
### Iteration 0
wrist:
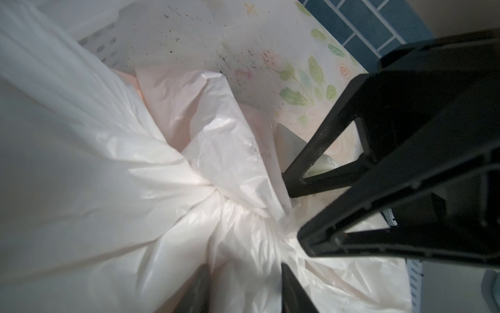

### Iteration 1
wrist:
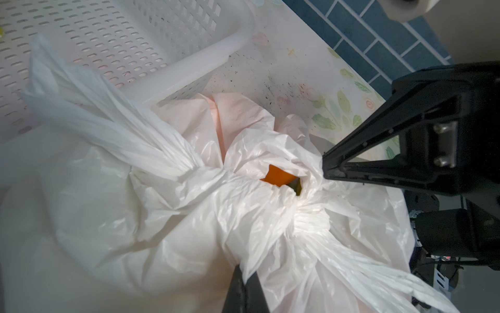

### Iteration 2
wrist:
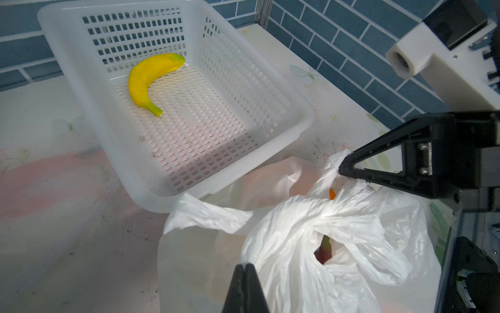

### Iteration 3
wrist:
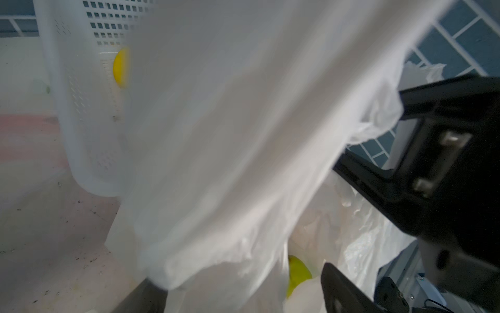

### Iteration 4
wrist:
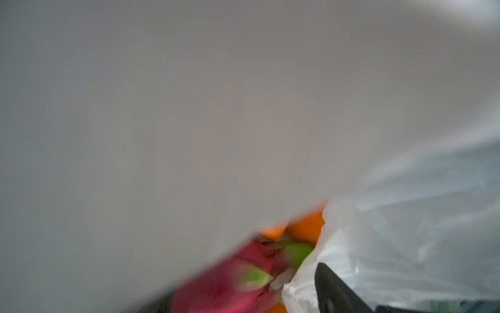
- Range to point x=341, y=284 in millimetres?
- 75 mm.
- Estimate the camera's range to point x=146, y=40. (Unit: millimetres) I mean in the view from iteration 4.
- 201 mm.
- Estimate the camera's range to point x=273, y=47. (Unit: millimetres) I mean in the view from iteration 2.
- 540 mm.
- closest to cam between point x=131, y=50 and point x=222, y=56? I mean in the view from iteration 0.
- Point x=131, y=50.
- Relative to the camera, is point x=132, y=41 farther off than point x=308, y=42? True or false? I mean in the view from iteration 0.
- False.
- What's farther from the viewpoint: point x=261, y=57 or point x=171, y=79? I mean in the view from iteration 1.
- Point x=261, y=57.
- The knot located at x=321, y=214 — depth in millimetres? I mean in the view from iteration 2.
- 132 mm.
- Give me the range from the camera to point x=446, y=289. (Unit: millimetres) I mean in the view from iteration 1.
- 283 mm.
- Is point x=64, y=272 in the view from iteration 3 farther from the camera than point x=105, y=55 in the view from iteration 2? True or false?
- False.
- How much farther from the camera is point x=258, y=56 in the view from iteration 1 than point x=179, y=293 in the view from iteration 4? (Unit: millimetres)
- 172 mm.
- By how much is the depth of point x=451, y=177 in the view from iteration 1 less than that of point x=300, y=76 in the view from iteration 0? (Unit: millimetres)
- 198 mm.
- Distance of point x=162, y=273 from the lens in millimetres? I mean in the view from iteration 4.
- 178 mm.
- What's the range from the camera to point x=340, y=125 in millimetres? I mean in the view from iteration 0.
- 104 mm.
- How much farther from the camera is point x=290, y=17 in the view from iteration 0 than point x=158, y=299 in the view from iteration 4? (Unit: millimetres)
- 249 mm.
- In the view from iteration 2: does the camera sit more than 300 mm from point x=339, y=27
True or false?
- True.
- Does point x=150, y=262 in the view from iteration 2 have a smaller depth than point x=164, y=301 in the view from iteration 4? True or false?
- False.
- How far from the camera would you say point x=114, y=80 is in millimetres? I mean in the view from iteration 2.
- 335 mm.
